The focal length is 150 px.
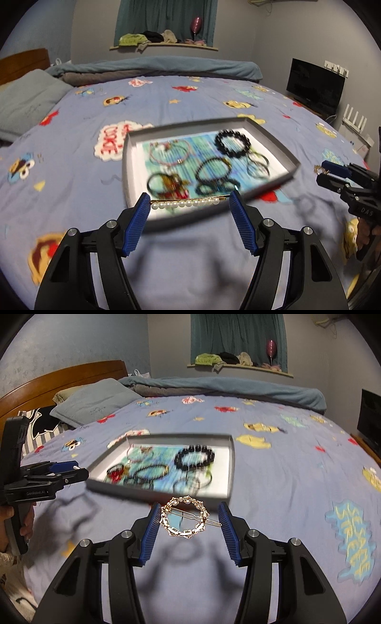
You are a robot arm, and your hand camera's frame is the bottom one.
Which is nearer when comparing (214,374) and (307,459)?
(307,459)

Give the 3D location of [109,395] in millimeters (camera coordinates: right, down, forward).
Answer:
(-604, -571, 897)

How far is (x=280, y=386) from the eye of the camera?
2.674 feet

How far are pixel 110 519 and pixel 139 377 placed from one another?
141.3cm

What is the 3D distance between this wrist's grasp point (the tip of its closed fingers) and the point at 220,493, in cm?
10.8

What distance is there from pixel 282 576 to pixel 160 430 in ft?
1.635

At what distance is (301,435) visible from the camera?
0.386 meters

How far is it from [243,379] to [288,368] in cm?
134.9

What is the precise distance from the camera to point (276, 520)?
0.166m

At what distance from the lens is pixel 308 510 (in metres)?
0.162

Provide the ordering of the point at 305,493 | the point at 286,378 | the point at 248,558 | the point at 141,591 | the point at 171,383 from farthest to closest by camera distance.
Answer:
the point at 286,378, the point at 171,383, the point at 305,493, the point at 141,591, the point at 248,558

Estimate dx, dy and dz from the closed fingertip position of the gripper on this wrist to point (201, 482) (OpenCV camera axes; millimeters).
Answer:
(21, -15, 123)

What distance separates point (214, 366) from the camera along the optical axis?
1.731 metres

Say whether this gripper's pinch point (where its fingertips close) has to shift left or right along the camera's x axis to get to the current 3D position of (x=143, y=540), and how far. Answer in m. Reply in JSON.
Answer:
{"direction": "left", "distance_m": 0.026}

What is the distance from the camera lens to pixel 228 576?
11.8cm

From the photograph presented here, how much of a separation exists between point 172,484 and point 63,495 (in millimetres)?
262

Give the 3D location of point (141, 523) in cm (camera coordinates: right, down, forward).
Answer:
(-3.0, 3.5, 8.7)

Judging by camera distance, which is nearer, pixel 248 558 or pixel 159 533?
pixel 248 558

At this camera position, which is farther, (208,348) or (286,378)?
(208,348)

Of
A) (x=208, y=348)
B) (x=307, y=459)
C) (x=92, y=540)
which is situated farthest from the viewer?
(x=208, y=348)

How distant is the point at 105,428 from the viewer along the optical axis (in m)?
0.566

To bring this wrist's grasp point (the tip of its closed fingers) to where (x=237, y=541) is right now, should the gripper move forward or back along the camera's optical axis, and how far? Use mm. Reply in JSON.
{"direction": "back", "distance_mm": 59}

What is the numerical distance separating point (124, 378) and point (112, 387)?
0.337 metres

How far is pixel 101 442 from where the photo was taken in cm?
45.3

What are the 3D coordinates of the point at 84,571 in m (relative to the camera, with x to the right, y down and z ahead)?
(-0.048, 0.047, 0.042)

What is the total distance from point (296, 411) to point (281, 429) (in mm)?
475

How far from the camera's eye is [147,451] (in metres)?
0.365
